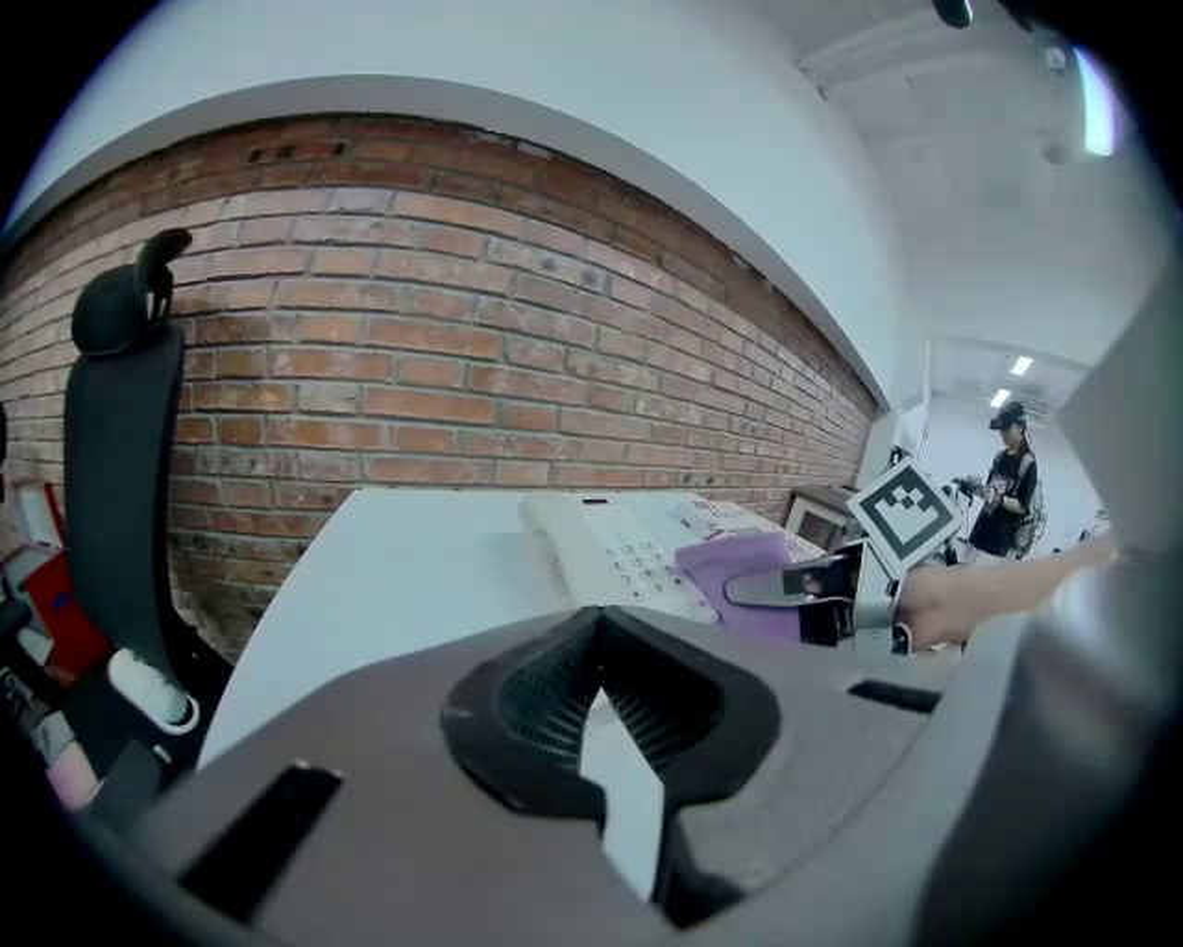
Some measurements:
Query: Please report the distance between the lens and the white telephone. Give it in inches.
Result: The white telephone sits about 9.9 in away.
